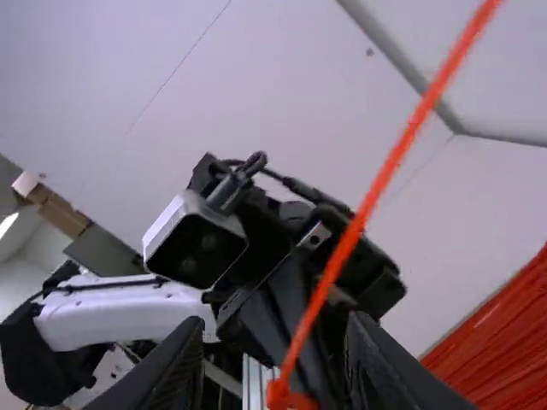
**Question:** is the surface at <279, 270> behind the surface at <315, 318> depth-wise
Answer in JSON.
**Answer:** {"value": true}

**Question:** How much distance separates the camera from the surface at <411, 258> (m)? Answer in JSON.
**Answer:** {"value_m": 0.670}

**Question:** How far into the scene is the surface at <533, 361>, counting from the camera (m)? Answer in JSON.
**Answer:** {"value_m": 0.385}

